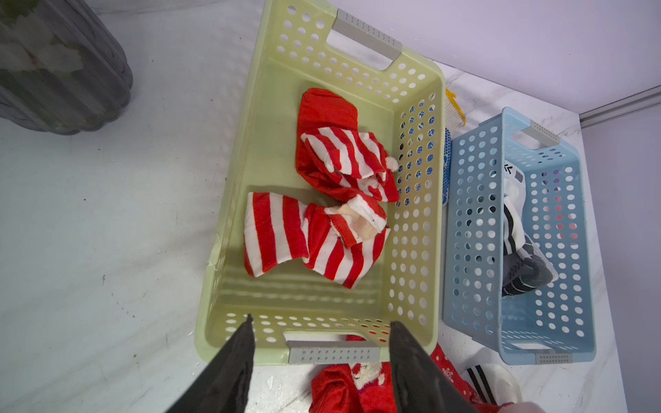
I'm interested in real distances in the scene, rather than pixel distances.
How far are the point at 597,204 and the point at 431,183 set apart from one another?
24.98 inches

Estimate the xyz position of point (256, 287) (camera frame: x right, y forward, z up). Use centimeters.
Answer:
(-7.1, 24.1, -8.2)

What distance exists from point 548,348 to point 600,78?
534 millimetres

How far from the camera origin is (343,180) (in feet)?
0.793

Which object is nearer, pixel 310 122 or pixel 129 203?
pixel 129 203

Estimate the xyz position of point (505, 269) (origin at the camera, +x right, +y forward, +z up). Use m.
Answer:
(0.282, 0.363, -0.097)

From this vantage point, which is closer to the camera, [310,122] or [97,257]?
[97,257]

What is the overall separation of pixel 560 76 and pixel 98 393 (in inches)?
32.38

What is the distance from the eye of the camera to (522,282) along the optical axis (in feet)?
1.058

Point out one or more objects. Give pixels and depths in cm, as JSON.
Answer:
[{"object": "yellow basket", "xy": [229, 200], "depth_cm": 16.8}]

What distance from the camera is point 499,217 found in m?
0.280

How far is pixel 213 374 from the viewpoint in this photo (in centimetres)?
6.6

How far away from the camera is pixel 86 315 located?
19.1 cm

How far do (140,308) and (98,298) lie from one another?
0.105ft

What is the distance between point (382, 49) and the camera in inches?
9.85

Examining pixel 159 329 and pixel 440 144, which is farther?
pixel 440 144

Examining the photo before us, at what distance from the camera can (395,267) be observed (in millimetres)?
284

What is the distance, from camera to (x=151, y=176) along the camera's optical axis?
0.221 meters
